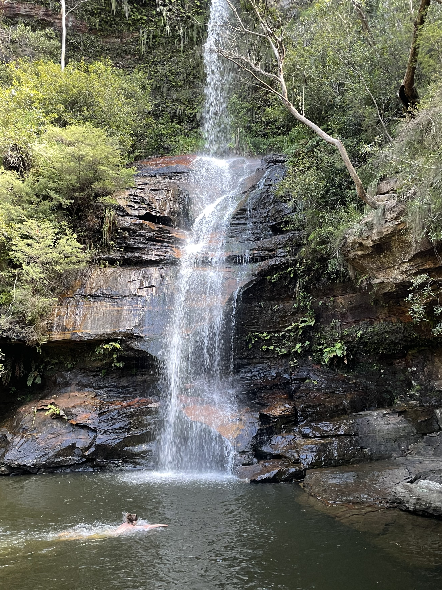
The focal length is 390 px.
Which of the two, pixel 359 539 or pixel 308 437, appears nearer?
pixel 359 539

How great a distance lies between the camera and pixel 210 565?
16.0ft

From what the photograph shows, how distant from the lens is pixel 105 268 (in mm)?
11942

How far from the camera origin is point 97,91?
16149mm

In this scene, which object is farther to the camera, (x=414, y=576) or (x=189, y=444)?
(x=189, y=444)

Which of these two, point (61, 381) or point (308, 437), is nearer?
point (308, 437)

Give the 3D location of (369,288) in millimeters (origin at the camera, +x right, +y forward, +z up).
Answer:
(3959, 10281, 164)

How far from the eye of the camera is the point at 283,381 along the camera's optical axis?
35.2 ft

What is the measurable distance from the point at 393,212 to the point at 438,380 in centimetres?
468

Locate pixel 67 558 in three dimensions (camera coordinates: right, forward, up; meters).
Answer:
(-1.98, 5.05, -3.39)

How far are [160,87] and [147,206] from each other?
1325cm

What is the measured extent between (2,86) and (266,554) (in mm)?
19095

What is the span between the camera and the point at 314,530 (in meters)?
5.68

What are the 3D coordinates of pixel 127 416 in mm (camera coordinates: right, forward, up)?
(-2389, 10043, -3106)

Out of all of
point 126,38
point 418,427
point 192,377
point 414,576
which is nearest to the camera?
point 414,576

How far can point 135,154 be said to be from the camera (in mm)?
17421

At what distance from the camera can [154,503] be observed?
6.89 meters

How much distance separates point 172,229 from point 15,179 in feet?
16.2

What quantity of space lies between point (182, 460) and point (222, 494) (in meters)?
2.33

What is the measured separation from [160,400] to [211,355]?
183cm

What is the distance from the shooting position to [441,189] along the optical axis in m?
6.84

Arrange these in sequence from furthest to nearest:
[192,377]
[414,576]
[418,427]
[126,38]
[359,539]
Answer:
[126,38], [192,377], [418,427], [359,539], [414,576]

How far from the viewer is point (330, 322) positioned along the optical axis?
11062 mm
